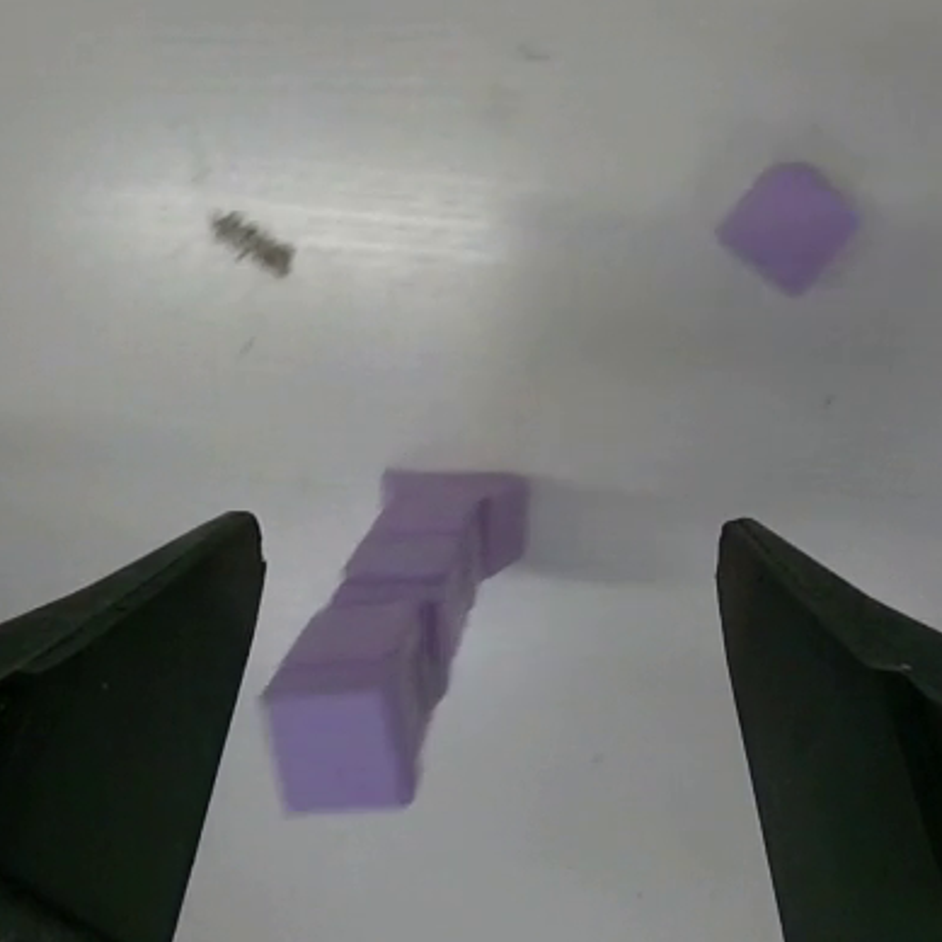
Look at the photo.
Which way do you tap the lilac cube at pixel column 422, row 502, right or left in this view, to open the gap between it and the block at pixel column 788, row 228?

left

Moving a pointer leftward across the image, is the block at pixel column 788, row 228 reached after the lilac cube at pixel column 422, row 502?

no

